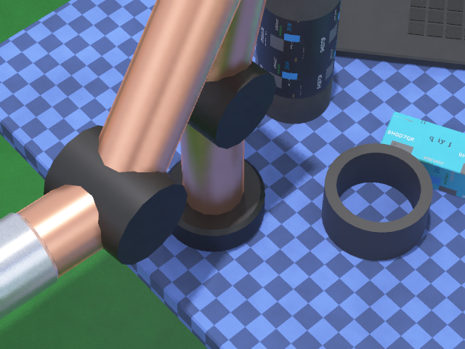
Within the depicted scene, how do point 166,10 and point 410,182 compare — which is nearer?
point 166,10

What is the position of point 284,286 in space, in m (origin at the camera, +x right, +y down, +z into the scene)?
(0.047, 0.101, 1.145)

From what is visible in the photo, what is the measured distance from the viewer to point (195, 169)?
109.7 centimetres

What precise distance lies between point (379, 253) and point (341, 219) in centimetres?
5.0

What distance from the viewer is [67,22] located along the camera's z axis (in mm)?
1326

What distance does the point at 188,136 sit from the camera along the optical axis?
1063 millimetres

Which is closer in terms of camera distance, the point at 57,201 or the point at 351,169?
the point at 57,201

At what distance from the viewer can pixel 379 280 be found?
3.769 feet

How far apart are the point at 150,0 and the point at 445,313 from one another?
18.23 inches

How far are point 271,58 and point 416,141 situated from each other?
0.512 ft

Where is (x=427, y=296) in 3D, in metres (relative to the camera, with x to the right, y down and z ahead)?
(0.174, 0.109, 1.139)

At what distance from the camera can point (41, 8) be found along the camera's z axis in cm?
239.3

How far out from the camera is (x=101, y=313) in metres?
2.021

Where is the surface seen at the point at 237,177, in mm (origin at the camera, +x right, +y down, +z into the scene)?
(5, 2, 1119)

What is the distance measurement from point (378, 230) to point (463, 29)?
0.951ft

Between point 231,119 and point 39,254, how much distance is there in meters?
0.207

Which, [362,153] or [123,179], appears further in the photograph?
[362,153]

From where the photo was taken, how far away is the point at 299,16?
3.681ft

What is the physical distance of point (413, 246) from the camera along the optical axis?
1.165m

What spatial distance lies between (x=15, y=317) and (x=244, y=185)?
37.30 inches

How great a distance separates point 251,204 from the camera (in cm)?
115.3
